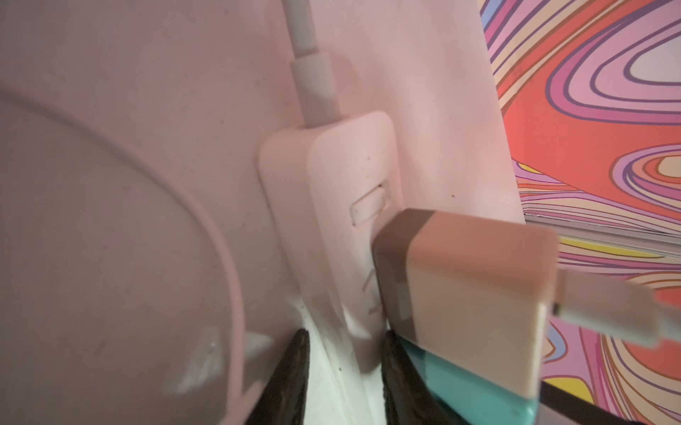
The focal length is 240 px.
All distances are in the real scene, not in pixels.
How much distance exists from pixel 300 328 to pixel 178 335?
0.04m

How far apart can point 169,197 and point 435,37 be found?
158 millimetres

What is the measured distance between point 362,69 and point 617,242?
28.54 inches

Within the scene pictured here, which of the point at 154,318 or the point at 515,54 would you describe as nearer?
the point at 154,318

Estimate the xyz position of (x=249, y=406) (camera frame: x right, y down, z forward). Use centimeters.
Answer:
(-2.4, 4.9, 6.2)

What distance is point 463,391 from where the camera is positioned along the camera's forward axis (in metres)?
0.09

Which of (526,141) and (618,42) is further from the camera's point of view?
(526,141)

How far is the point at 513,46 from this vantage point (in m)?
0.24

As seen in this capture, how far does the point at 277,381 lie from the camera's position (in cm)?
6.8

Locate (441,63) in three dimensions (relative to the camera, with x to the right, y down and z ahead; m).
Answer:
(0.062, -0.086, 0.150)

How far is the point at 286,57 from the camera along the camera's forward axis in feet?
0.24

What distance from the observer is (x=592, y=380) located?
476 millimetres

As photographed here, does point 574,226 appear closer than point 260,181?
No

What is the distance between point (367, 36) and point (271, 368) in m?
0.13

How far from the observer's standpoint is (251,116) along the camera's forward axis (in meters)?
0.07

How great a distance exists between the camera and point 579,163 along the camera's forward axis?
0.37m

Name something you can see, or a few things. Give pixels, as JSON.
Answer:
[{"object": "white power strip", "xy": [342, 205]}]

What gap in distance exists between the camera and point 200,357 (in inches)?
2.75
